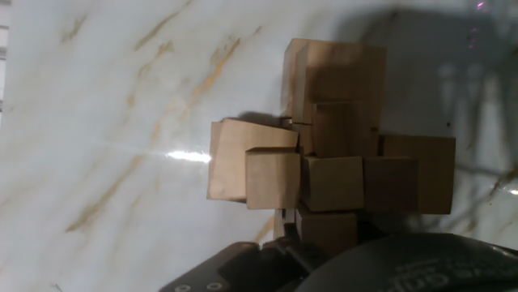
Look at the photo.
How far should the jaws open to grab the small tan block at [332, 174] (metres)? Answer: 0.033 metres
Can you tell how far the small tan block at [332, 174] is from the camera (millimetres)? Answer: 200 millimetres
